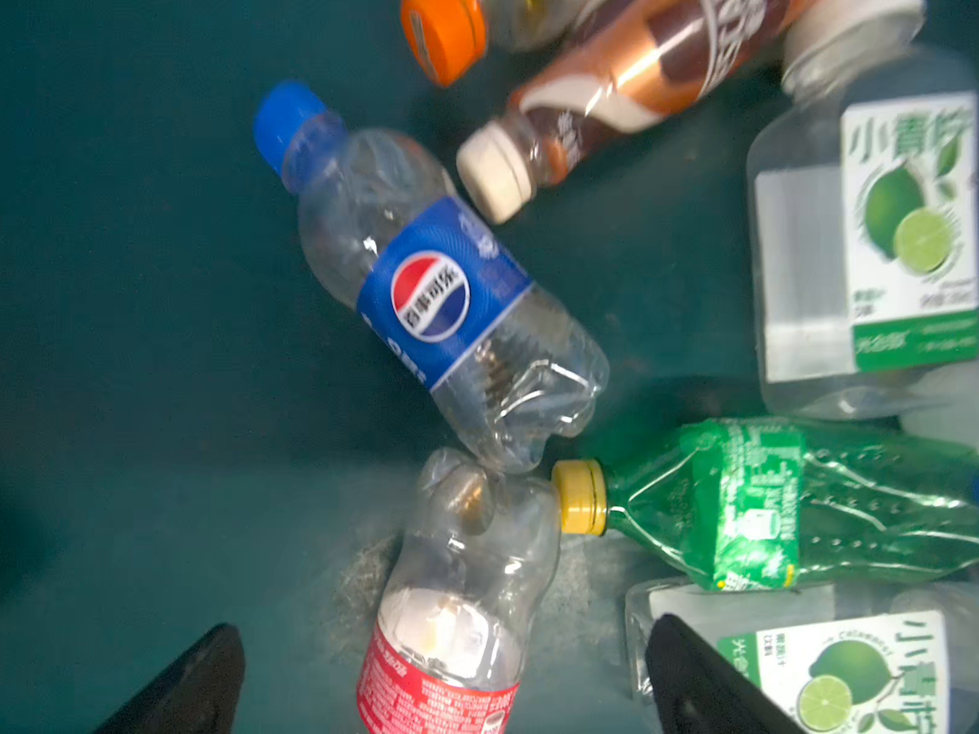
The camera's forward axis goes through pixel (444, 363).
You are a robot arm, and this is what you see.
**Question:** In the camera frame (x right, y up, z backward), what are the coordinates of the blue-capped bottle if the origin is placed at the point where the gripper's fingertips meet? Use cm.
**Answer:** [-1.1, 9.5, -4.2]

